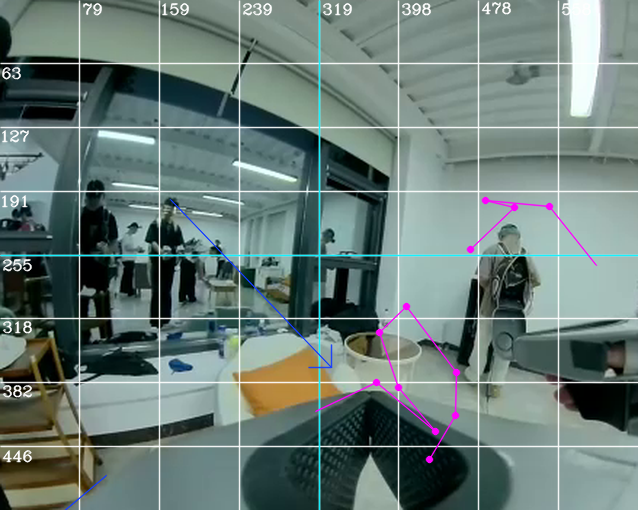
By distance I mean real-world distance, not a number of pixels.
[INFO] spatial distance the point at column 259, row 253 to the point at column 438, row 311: 16.2 feet
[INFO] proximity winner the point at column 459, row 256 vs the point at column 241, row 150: the point at column 459, row 256
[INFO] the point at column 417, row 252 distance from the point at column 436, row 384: 4.8 feet
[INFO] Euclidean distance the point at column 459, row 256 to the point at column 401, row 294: 3.5 feet
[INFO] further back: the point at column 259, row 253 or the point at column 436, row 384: the point at column 259, row 253
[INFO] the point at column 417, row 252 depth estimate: 7.6 feet
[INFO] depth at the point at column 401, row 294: 7.2 feet
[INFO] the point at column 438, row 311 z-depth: 8.5 feet
